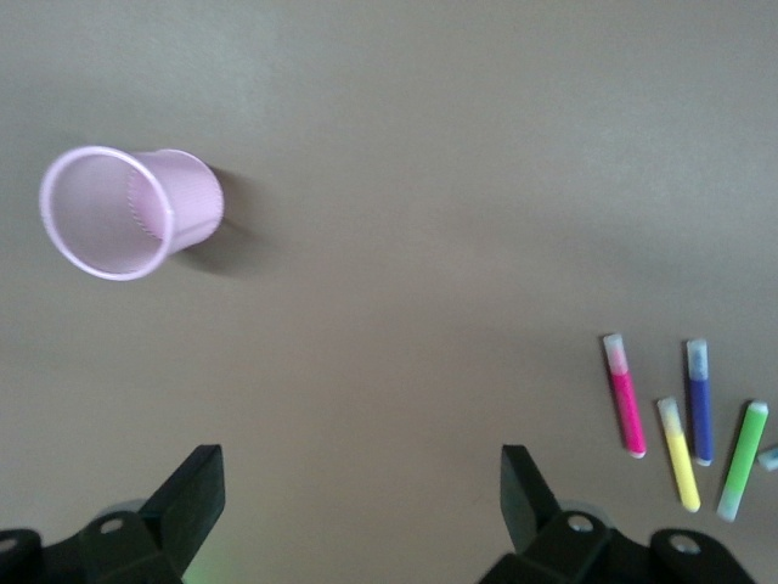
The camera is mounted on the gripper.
Prompt: To pick up the light pink cup, how wide is it across?
Response: Probably around 8.6 cm.

Prompt: Along the viewing direction, how far away is the light pink cup?
Response: Approximately 38.8 cm.

